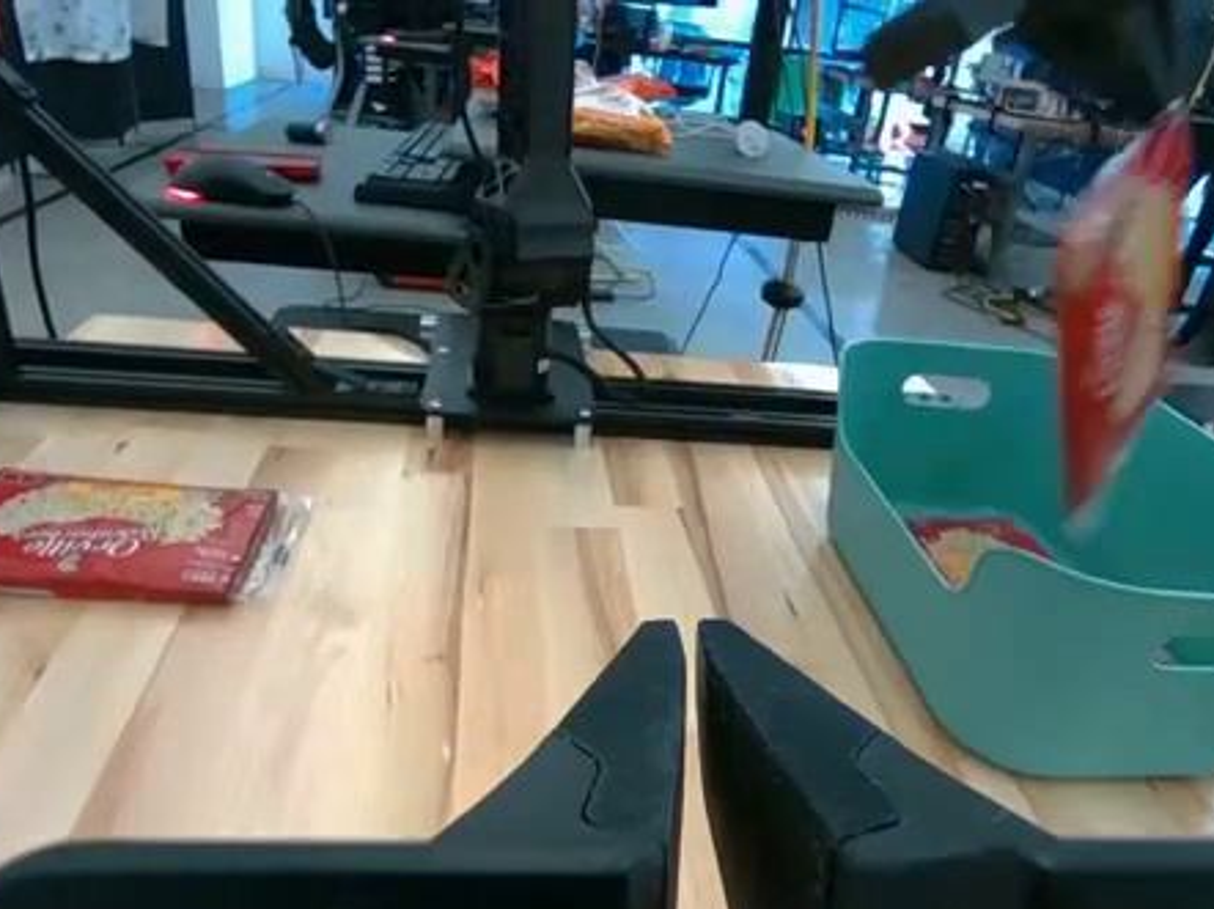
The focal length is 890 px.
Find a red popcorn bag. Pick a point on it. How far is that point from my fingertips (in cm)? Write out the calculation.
Where the fingertips would meet: at (700, 651), depth ≈ 10.9 cm
Red popcorn bag: at (1116, 270), depth ≈ 33.2 cm
Ahead = object depth - fingertip depth = 33.2 - 10.9 = 22.3 cm
Right of the fingertips ≈ 17.8 cm
Down from the fingertips ≈ -10.4 cm
Total distance = √(ahead² + right² + down²) = √(22.3² + 17.8² + (-10.4)²) = 30.4 cm
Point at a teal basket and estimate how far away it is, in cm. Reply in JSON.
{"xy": [1116, 657], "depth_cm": 36.0}
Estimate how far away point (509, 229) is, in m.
0.574
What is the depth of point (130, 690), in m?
0.391
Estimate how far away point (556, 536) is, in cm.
54.3
